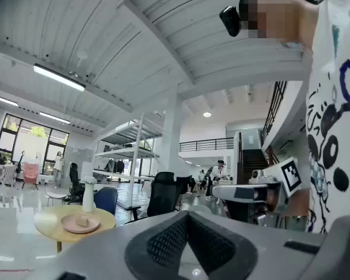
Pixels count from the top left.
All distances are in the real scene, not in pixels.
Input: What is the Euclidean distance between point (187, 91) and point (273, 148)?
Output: 5.08 m
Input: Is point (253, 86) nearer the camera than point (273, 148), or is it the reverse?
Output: point (273, 148)
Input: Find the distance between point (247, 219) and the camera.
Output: 0.16 m
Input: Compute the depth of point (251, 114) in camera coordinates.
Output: 6.74 m
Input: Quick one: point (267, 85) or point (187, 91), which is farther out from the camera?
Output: point (267, 85)
